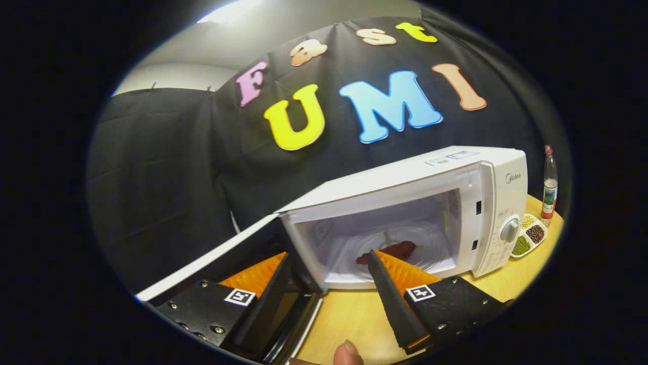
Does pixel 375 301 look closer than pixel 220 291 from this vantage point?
No

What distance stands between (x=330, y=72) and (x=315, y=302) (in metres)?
0.954

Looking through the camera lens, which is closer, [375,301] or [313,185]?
[375,301]

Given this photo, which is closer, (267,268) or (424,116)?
(267,268)

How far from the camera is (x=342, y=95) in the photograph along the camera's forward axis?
0.600 m

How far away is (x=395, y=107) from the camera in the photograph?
535 mm

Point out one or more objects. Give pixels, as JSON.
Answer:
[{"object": "white microwave", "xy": [486, 203]}, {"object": "clear bottle", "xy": [549, 187]}, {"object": "wooden table", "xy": [349, 314]}, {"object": "reddish-brown sausage", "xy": [390, 251]}]

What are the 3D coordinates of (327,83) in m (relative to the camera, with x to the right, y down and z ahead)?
(-0.009, -0.548, 0.613)

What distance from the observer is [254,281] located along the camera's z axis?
94 millimetres

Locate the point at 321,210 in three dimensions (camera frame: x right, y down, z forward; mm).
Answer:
(-11, 33, 223)

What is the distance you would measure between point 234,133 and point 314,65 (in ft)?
2.063

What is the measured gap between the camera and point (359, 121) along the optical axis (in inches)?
23.74

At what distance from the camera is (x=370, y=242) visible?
416 millimetres

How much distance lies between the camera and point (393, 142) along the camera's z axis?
572mm

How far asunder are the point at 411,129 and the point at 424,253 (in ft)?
1.637

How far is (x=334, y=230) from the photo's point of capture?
46.9 cm

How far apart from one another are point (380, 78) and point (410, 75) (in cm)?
14.0

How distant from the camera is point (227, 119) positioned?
0.822 meters
